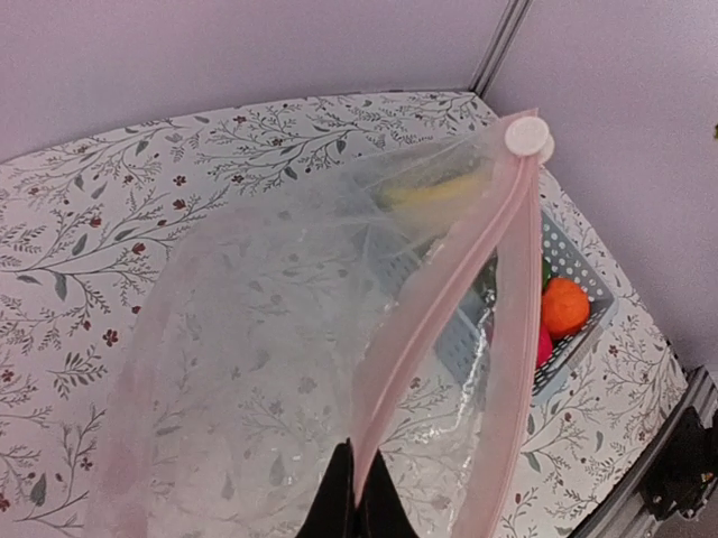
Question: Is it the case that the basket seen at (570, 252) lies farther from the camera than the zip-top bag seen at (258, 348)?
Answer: Yep

